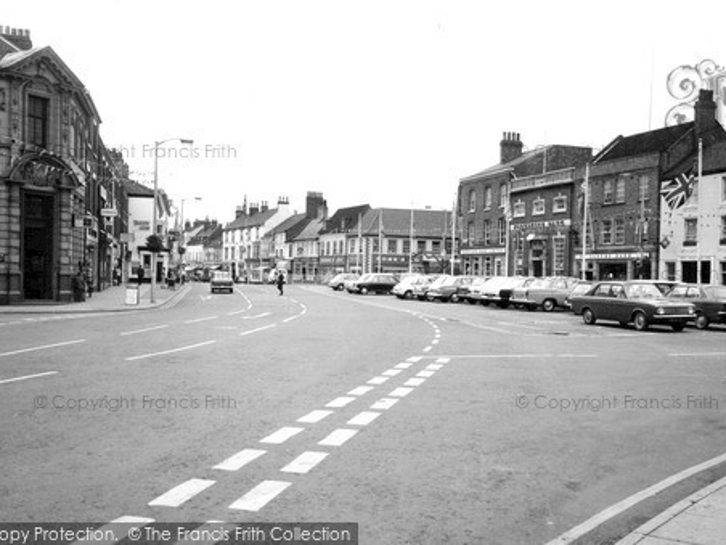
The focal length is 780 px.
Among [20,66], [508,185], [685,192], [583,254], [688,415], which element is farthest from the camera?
[508,185]

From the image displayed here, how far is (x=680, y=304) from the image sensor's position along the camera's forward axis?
973 inches

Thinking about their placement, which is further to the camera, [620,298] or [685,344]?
[620,298]

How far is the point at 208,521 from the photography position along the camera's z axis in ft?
17.2

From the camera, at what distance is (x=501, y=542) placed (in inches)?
195

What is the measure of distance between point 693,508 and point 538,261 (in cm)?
5810

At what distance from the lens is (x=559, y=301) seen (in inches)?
1478

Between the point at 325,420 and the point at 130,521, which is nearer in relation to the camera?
the point at 130,521

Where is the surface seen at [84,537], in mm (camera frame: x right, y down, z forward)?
(-1725, 1644, 4924)

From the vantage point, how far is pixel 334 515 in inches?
213

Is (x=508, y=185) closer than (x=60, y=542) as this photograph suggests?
No

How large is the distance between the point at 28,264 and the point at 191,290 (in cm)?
3475

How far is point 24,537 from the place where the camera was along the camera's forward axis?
16.1 ft

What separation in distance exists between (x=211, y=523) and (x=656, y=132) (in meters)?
54.0

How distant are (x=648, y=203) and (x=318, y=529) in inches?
1880

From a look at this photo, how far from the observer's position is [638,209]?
49610 millimetres

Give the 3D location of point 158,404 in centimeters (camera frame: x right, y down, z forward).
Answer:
(-249, 161, 964)

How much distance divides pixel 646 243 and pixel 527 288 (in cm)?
1420

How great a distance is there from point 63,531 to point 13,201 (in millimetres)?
30259

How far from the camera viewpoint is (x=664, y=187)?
47.6 meters

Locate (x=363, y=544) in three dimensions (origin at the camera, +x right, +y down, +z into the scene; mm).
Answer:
(6, 1703, 4889)

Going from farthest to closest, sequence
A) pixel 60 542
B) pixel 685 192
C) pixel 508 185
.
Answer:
1. pixel 508 185
2. pixel 685 192
3. pixel 60 542

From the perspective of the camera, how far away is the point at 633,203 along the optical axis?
5015 centimetres
